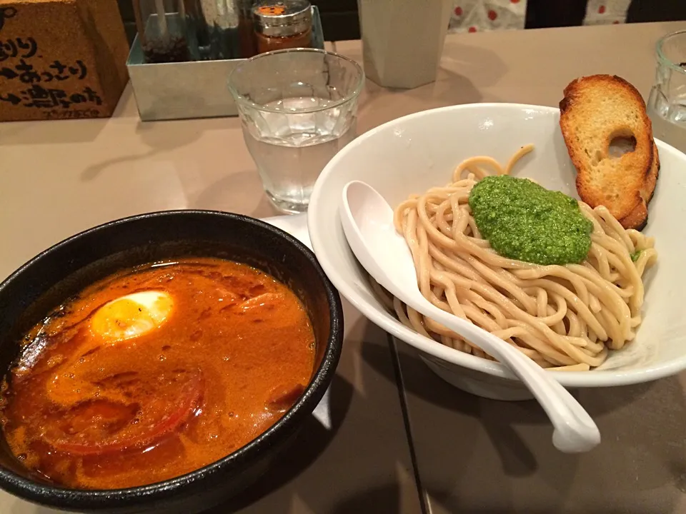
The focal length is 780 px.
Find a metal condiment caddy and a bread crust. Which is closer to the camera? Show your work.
Metal condiment caddy: pixel (188, 84), depth ≈ 58.0 cm
Bread crust: pixel (594, 140), depth ≈ 42.5 cm
Comparison: 42.5 < 58.0
Closer: bread crust
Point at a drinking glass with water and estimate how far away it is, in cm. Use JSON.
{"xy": [296, 117], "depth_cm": 49.7}
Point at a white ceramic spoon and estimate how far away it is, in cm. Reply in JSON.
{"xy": [404, 288], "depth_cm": 36.2}
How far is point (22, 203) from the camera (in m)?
0.514
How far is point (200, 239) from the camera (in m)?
0.390
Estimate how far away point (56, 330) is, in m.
0.366
